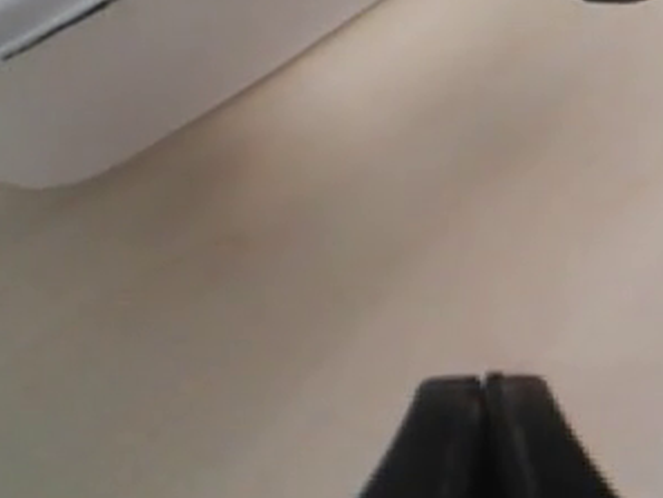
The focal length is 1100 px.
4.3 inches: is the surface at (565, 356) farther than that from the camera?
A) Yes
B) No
A)
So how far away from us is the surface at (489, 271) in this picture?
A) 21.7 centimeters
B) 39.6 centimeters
A)
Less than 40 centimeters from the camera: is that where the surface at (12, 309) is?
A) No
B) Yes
B)
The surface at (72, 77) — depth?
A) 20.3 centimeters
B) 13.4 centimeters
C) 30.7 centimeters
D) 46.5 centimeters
A)
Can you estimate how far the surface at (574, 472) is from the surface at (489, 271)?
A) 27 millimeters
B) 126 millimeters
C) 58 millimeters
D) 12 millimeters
B)
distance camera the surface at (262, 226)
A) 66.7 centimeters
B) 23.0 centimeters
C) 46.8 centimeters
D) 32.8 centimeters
B)
